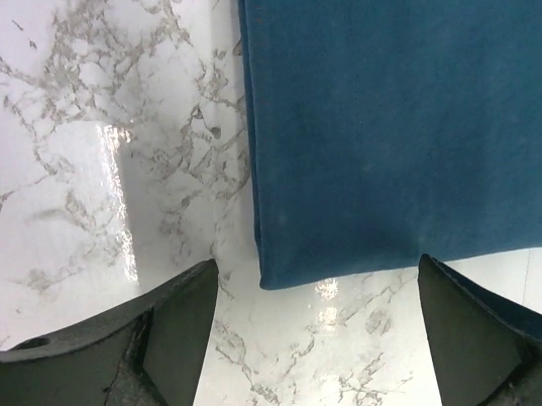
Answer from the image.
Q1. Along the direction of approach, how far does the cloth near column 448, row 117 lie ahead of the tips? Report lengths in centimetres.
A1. 4.7 centimetres.

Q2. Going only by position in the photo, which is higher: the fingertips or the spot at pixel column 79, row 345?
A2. The fingertips.

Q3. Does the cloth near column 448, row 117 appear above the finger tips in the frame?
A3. Yes.

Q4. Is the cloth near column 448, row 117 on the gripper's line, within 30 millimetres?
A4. No.

